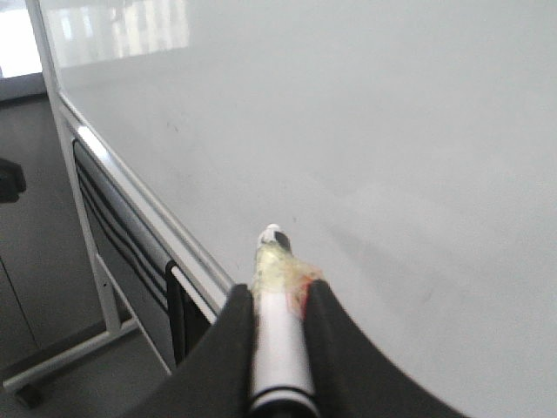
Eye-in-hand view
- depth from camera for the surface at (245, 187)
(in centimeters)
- 34.2 cm
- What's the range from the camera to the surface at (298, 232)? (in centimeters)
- 30.3 cm
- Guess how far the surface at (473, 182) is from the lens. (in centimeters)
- 18.4 cm
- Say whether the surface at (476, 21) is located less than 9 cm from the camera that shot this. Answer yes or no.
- no
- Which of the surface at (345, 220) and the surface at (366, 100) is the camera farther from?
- the surface at (345, 220)
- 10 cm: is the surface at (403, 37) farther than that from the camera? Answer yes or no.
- yes
